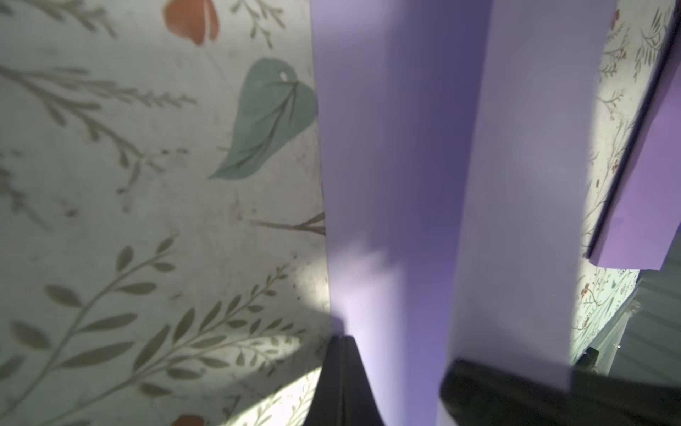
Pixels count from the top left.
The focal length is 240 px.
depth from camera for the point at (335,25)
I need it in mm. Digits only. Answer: 66
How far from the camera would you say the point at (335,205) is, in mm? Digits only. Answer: 80
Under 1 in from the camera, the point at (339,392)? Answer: No.
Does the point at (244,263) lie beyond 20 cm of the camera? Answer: No.
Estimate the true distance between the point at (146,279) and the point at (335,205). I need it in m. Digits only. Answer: 0.055
